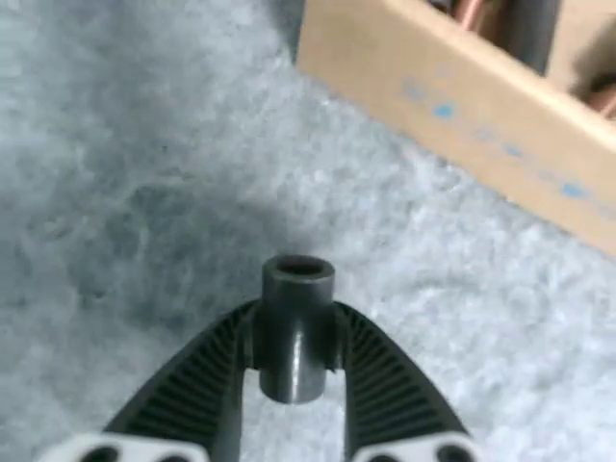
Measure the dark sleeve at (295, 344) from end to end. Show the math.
Actual size: about 3.8 cm
Endpoints: (295, 255), (295, 402)
Size in pixels = 402 - 255 = 147 px
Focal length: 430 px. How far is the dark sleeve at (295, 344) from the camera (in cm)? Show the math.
Distance = focal length * actual size / size in pixels = 430 * 3.8 / 147 = 11.1 cm
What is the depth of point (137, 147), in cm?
13.3
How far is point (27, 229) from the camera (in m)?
0.126
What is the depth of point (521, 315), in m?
0.146
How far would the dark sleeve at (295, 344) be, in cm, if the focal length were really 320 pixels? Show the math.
Distance = focal length * actual size / size in pixels = 320 * 3.8 / 147 = 8.3 cm
